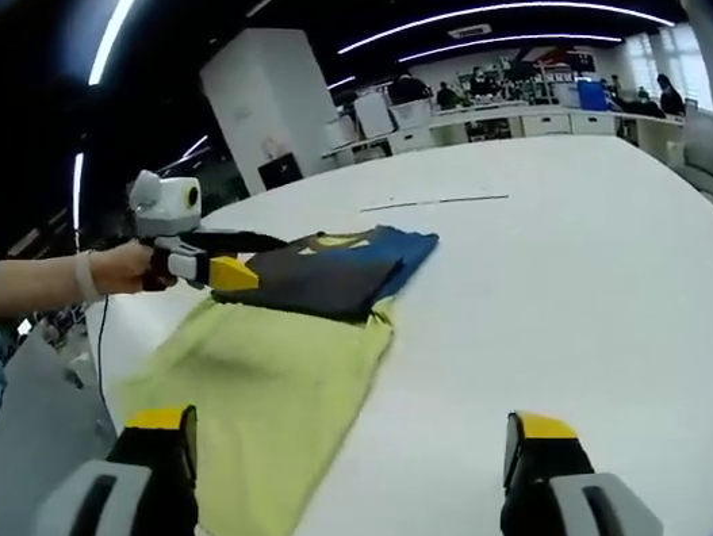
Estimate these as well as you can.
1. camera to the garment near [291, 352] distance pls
0.254 meters.
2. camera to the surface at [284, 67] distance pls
2.613 meters.
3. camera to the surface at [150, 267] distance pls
0.259 meters.
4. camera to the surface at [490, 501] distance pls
0.097 meters.
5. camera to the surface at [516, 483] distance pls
0.059 meters.
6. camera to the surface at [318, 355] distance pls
0.238 meters.
